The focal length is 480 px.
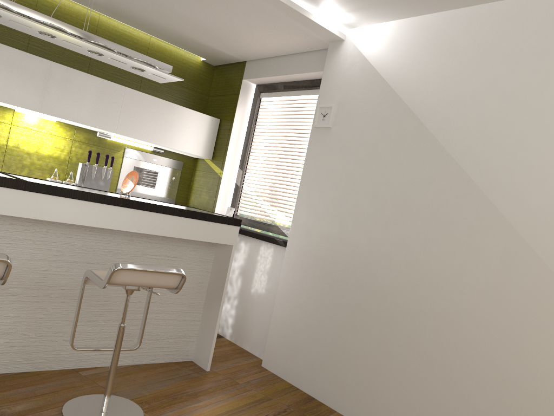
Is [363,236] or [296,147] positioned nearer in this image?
[363,236]

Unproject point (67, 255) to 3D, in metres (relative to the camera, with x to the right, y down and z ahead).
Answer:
(-1.28, 0.29, 2.94)

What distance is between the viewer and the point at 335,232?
352 cm

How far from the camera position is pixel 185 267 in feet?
11.5

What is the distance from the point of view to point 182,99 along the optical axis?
5.09 metres

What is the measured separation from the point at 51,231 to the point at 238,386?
1.61 metres

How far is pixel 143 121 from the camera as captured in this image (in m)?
4.49

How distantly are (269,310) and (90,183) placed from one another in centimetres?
201

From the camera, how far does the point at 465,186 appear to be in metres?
2.84

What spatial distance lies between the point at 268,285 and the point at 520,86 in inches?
95.8

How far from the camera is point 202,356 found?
3.57m

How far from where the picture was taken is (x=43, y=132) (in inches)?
167

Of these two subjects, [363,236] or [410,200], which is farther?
[363,236]

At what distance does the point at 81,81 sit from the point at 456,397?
12.1ft

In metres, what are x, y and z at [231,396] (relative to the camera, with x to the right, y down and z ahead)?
(-0.30, 1.23, 3.14)

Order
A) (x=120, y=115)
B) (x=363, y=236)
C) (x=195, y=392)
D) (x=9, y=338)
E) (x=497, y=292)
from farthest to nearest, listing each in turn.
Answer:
1. (x=120, y=115)
2. (x=363, y=236)
3. (x=195, y=392)
4. (x=9, y=338)
5. (x=497, y=292)

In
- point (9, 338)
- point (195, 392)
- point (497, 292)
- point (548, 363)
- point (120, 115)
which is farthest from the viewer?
point (120, 115)

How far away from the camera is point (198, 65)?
5.16 meters

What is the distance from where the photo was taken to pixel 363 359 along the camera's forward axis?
3173 mm

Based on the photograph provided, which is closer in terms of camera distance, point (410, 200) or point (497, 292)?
point (497, 292)

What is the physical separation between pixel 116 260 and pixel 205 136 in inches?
83.6

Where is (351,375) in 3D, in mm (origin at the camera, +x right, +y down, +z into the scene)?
(500, 1121, 3223)

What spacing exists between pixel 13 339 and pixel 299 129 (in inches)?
111
